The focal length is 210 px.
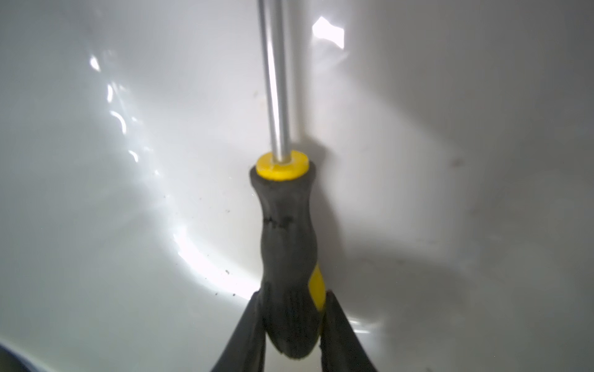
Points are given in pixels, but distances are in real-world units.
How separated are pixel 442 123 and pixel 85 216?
0.444 ft

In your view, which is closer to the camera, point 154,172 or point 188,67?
point 188,67

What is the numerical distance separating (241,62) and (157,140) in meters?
0.05

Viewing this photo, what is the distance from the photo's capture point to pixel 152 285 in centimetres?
10.5

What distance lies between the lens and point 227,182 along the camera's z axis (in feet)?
0.29

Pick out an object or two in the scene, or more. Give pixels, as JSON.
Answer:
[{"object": "screwdriver", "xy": [286, 225]}]

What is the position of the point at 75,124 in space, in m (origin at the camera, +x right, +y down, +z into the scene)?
(-0.079, -0.020, 0.075)

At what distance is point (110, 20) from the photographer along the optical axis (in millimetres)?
66

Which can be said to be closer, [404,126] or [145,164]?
[404,126]

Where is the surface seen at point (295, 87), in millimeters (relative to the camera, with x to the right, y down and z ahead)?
(1, -29, 67)

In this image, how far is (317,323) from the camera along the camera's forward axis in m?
0.08

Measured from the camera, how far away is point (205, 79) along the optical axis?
7.0 centimetres

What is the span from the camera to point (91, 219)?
8.6cm

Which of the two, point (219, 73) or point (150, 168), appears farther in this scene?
point (150, 168)

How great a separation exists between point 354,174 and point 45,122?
0.358 ft

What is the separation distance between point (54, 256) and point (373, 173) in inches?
4.98

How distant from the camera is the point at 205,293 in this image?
12.0 cm

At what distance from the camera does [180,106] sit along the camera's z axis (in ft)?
0.25
